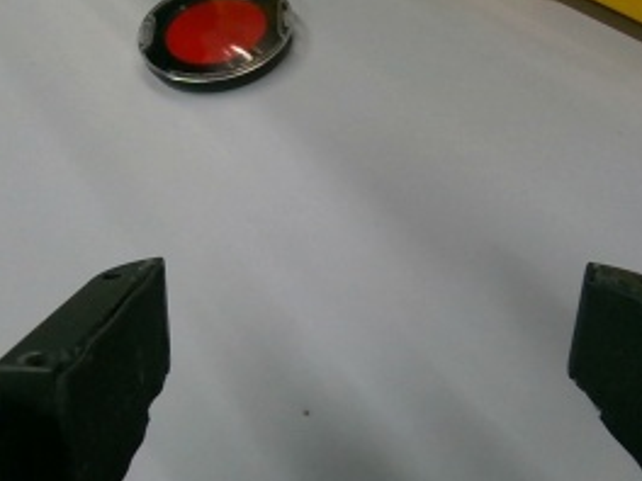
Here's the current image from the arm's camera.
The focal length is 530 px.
Q1. For the disc seen at [217, 30] and point [553, 122], how much farther from the camera is the first (cm)?
A1. about 3.1 cm

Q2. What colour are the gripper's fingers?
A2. The gripper's fingers are black.

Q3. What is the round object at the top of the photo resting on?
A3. The round object is resting on a pale, flat surface.

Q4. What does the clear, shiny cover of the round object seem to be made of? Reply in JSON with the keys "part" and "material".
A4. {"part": "clear cover", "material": "plastic or glass"}

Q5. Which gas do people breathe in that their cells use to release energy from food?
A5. Cells use oxygen to release energy from food.

